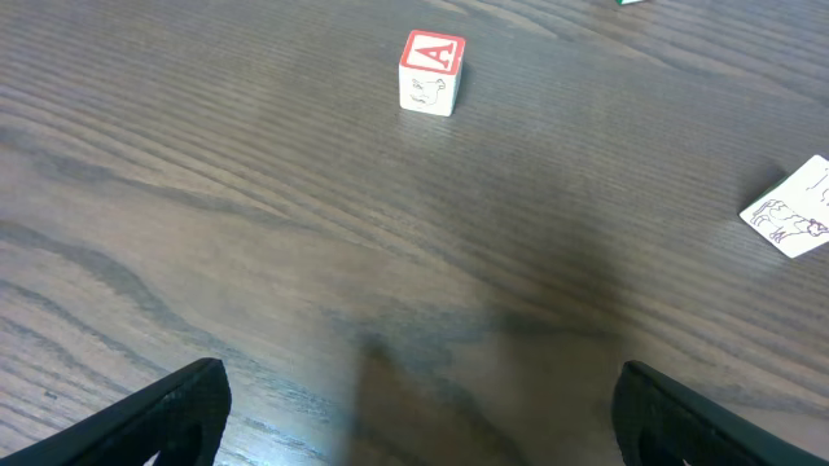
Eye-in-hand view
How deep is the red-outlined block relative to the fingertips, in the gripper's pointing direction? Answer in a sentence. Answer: The approach-axis offset between the TCP and the red-outlined block is 16.9cm.
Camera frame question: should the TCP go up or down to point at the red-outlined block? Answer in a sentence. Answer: In image space, the end effector points at the red-outlined block after moving up.
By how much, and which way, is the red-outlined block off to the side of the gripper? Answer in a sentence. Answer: The left-right offset of the red-outlined block with respect to the end effector is 0.9cm to the right.
